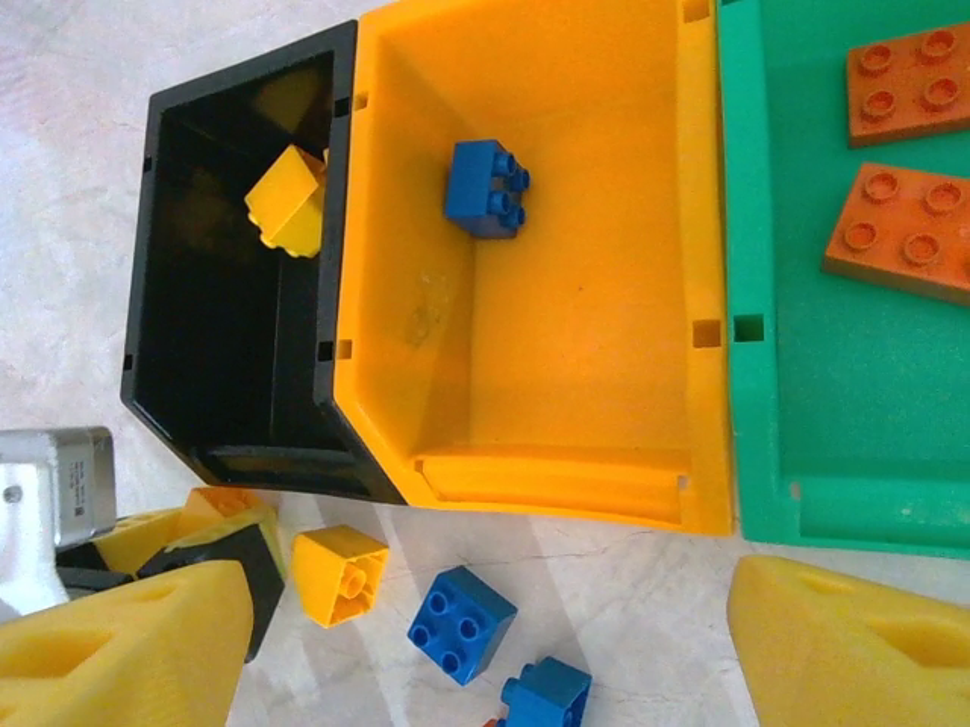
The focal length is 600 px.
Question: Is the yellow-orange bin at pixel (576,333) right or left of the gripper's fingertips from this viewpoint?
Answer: right

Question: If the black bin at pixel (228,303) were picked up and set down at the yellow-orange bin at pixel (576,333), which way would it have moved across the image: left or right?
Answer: right

